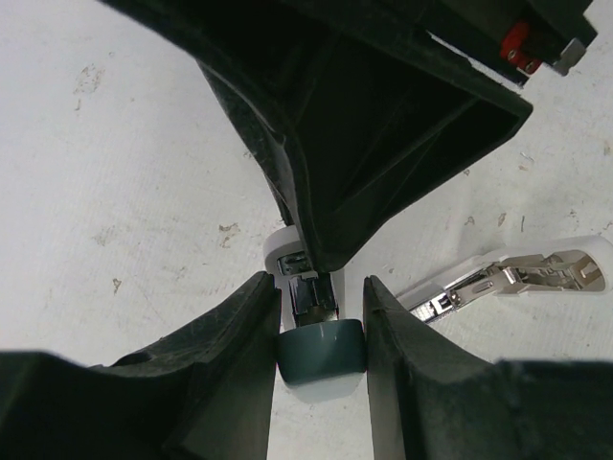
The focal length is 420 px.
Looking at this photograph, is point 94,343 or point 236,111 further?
point 94,343

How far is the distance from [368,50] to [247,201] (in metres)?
0.25

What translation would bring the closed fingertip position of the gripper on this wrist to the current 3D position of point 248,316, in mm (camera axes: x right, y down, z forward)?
(-19, 2, -48)

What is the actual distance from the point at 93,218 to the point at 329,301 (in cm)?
26.2

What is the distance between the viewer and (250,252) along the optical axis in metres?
0.32

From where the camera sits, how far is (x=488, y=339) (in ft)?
1.00

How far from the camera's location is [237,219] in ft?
1.06

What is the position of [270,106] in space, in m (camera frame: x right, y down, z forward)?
(-0.006, -0.021, 0.071)

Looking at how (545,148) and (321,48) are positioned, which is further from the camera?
(545,148)

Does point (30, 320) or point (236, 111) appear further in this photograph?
point (30, 320)

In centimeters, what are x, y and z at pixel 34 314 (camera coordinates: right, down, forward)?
(-21.2, 6.6, 33.5)

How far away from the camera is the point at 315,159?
0.10 meters

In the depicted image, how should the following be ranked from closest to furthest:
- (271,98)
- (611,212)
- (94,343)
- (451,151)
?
1. (271,98)
2. (451,151)
3. (611,212)
4. (94,343)

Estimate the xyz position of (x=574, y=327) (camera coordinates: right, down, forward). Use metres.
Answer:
(0.205, 0.074, 0.301)

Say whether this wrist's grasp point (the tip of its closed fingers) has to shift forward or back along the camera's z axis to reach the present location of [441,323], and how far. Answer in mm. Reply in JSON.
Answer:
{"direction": "forward", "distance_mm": 160}

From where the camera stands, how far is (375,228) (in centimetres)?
13.2

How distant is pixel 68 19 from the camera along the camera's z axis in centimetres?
33.6

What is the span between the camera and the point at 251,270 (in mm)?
321

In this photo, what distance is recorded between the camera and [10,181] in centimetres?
33.8

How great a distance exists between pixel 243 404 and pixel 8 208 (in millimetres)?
334

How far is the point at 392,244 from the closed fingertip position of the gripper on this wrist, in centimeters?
17.5

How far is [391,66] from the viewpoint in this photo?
8.9 centimetres

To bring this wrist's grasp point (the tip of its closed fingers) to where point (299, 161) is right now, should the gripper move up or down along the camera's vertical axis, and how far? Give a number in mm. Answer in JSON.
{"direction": "up", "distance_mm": 33}

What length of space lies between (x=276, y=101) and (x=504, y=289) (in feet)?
0.80

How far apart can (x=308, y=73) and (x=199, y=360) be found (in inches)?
2.09

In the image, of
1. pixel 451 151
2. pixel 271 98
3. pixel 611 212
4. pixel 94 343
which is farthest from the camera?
pixel 94 343

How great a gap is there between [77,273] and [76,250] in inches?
0.70
